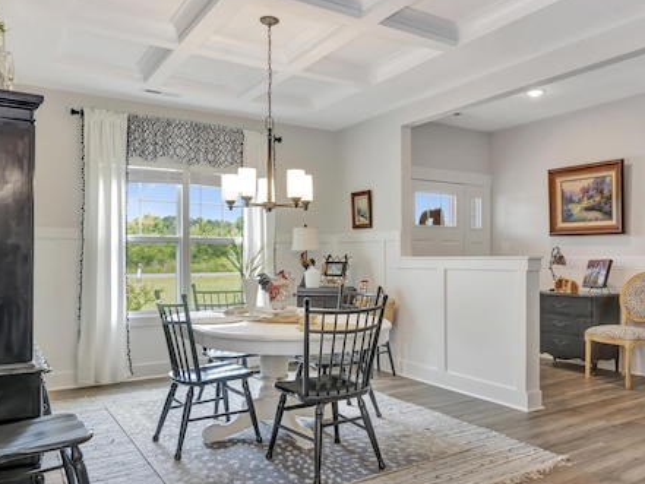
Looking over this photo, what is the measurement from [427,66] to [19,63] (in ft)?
10.2

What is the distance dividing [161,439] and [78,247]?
227cm

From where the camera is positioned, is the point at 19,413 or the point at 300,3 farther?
the point at 300,3

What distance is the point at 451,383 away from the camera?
4586 mm

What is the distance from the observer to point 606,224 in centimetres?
532

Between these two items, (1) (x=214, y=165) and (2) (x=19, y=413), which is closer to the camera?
(2) (x=19, y=413)

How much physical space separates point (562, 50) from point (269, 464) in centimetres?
328

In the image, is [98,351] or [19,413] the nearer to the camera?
[19,413]

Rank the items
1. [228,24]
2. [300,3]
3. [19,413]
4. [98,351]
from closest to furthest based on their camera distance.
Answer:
[19,413]
[300,3]
[228,24]
[98,351]

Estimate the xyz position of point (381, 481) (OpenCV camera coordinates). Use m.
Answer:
(0.30, 1.21, 2.71)

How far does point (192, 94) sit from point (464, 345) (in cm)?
326

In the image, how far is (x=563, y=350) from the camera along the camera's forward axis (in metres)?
5.29

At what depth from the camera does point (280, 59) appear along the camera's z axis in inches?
170

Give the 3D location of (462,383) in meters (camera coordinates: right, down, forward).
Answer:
(1.17, 1.18, 4.46)

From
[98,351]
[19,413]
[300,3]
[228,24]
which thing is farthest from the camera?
[98,351]

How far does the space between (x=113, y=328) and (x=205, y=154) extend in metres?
1.86

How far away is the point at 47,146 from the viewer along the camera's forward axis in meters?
4.96

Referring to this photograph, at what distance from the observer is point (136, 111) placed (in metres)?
5.33

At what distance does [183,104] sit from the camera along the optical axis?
5394 millimetres

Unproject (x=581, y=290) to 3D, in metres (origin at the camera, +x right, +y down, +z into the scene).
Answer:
(2.70, 0.50, 5.51)

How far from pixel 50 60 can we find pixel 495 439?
13.7 feet

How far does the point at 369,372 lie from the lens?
9.75ft

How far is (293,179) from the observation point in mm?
3510
